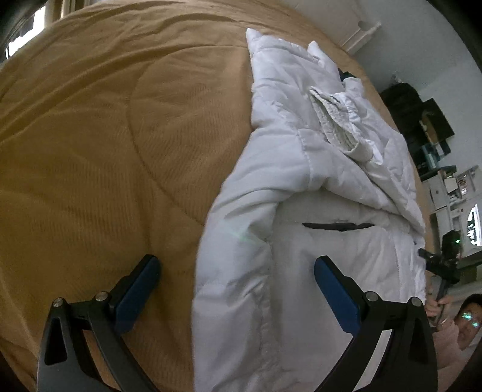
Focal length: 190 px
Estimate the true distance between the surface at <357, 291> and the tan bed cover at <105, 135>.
Estimated: 17.2 centimetres.
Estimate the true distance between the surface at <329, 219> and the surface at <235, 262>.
Estimated: 10.0 centimetres.
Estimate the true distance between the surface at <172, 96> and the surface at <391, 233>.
Estimated: 31.4 centimetres.
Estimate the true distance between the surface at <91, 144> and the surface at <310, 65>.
Estimated: 35.2 centimetres.
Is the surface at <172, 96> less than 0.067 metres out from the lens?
No.
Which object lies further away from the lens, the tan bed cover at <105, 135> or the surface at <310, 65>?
The surface at <310, 65>, by depth.
